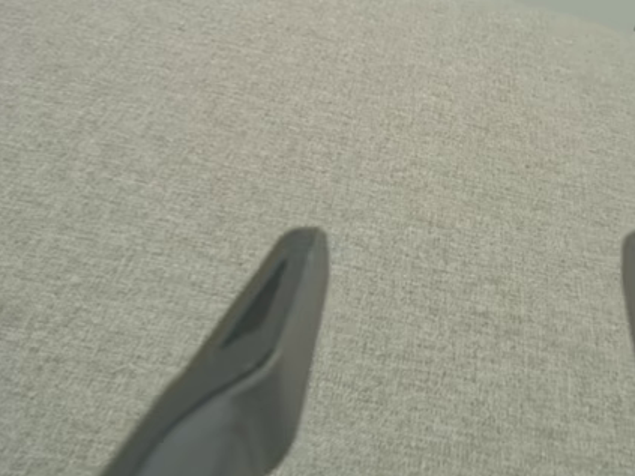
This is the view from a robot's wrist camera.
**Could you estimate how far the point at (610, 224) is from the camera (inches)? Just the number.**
10.5

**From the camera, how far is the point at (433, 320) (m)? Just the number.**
0.226

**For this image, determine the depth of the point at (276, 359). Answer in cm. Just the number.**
8.4

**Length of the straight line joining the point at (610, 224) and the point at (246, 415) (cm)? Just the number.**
22.3

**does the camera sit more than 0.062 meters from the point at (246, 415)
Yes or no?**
yes

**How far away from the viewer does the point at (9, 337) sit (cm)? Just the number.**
21.4

